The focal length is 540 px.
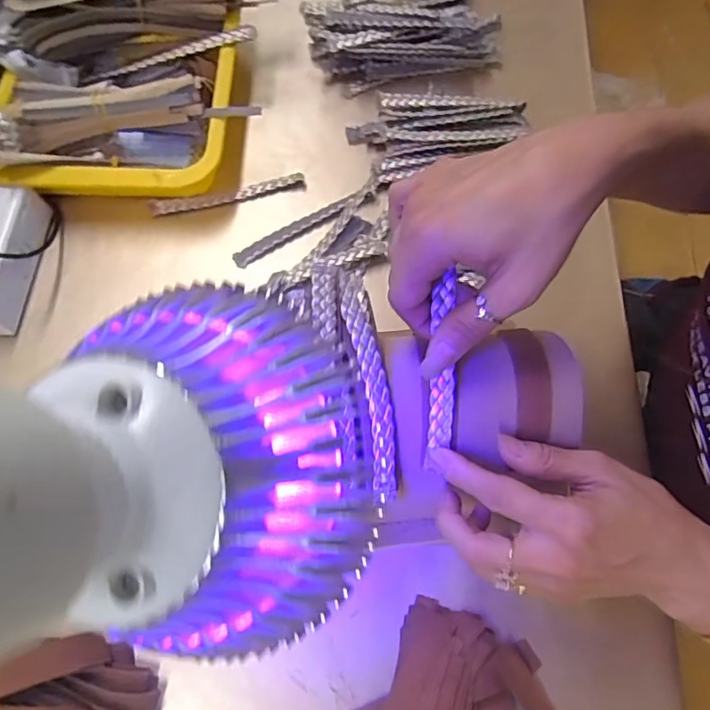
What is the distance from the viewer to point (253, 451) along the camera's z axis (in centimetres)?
11.4

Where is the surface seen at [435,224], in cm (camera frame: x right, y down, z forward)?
(3.7, -5.8, 24.4)

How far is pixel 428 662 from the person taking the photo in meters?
0.319

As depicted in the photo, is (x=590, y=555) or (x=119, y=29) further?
(x=119, y=29)

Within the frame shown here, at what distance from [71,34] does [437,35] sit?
1.067 feet

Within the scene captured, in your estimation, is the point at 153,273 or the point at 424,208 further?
the point at 153,273

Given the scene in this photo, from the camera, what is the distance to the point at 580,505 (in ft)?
0.839

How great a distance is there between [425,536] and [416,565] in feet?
0.088

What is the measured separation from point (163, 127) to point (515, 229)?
1.192 feet

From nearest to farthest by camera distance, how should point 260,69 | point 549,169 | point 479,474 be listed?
point 549,169 < point 479,474 < point 260,69

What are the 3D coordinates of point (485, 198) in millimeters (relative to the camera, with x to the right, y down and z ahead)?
(59, -69, 243)

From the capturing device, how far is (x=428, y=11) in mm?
518

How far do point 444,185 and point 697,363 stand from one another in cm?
17.9

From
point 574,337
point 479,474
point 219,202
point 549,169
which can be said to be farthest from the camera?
point 219,202

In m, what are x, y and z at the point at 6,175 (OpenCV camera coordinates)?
(-0.272, -0.140, 0.441)

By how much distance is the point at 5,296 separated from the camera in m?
0.419

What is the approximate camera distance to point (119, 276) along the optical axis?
46.1cm

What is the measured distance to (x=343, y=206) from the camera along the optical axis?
47.2 centimetres

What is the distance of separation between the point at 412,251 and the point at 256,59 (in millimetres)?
397

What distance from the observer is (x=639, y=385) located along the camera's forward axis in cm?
41.2

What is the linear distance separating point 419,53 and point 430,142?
0.101m

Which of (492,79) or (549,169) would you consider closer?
(549,169)

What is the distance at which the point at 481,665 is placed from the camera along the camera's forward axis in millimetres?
316
